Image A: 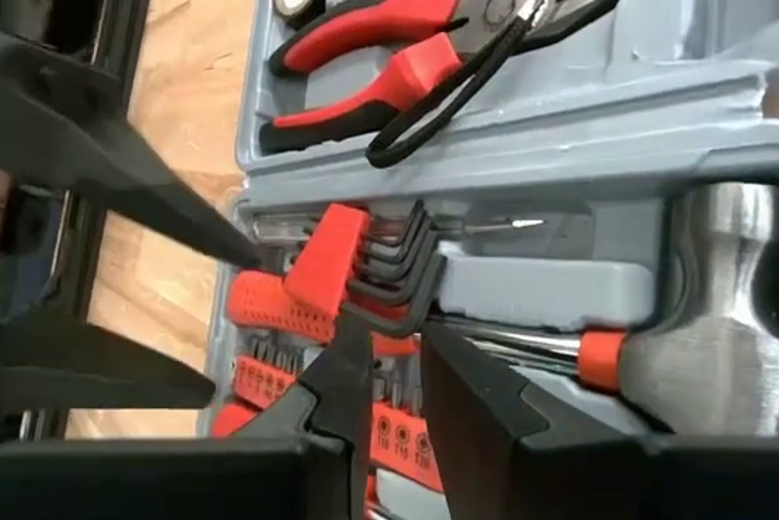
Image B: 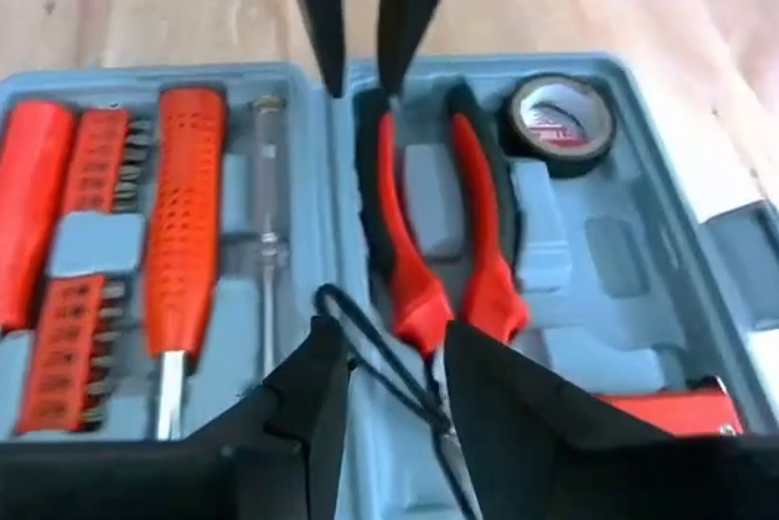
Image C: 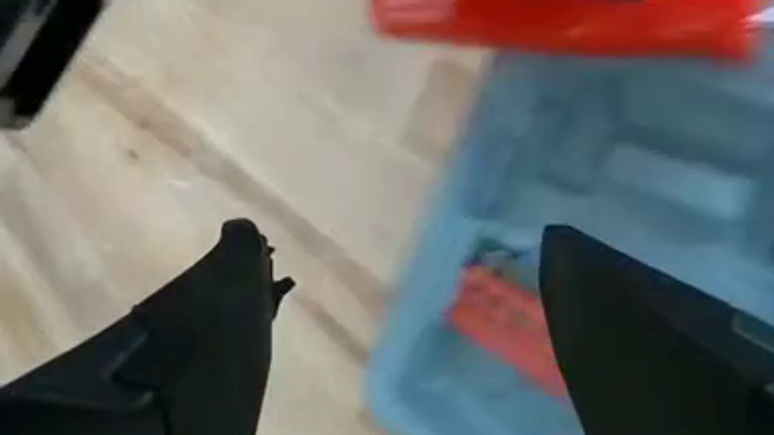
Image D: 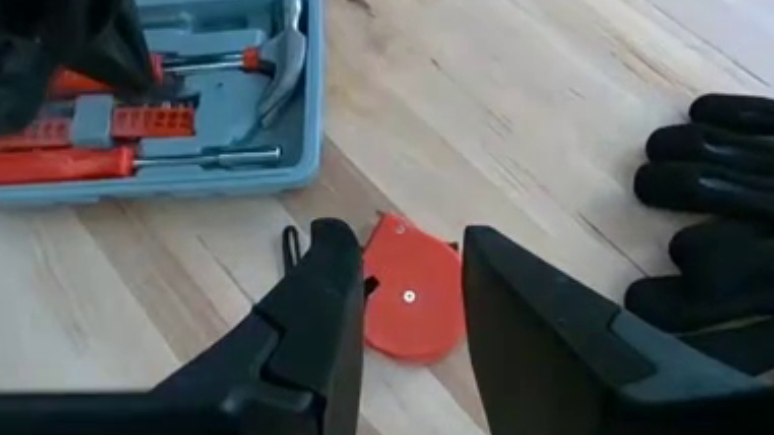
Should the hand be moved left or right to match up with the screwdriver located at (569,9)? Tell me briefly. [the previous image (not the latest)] Hmm, right.
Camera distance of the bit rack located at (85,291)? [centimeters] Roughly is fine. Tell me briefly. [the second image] Around 15 cm.
